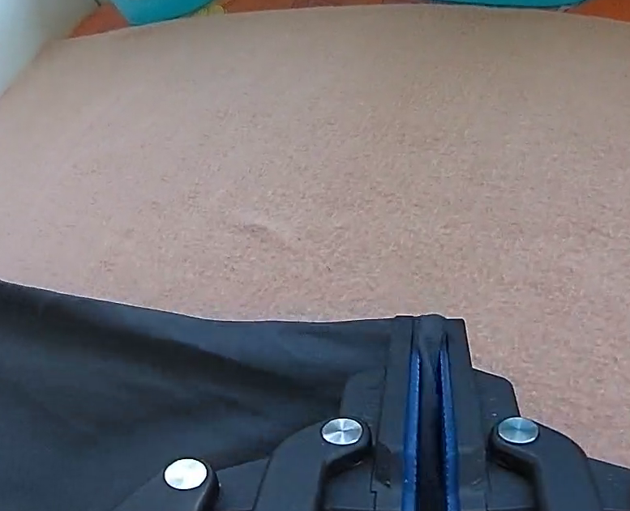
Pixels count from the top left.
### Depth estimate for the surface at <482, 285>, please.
17.2 centimetres

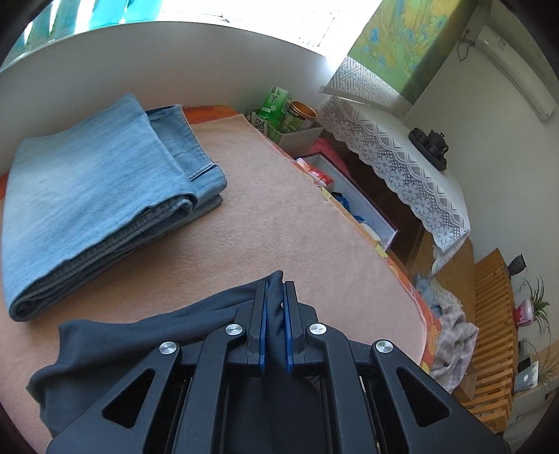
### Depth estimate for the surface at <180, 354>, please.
6.1 centimetres

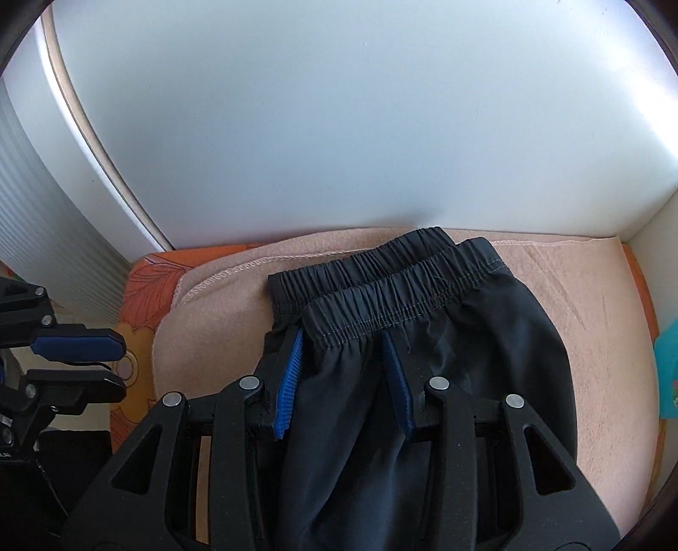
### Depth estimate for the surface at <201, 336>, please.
10.9 centimetres

